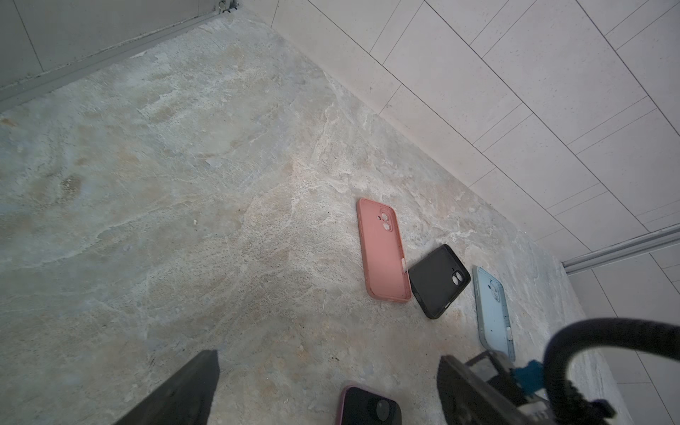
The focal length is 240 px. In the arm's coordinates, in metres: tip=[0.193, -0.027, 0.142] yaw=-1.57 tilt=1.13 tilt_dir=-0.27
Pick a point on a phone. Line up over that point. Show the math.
Phone: at (367, 406)
Where the gripper would land: (239, 384)
Error right in the picture ~ 0.130 m
Error up in the picture ~ -0.017 m
Picture right, in the arm's axes = (cos(yaw), sin(yaw)) = (cos(-1.57), sin(-1.57)) = (0.001, -1.000)
Picture up, in the arm's axes = (-sin(yaw), cos(yaw)) = (1.000, 0.001)
Move = error right * picture right + error up * picture up = 0.130 * (0.001, -1.000) + (-0.017) * (1.000, 0.001) = (-0.017, -0.130) m
Target = tip + move = (0.193, -0.027) + (-0.017, -0.130) = (0.176, -0.157) m
Distance to move = sqrt((-0.017)**2 + (-0.130)**2) = 0.131 m
Lined up before the move (within 0.02 m)? 0.131 >= 0.02, so no
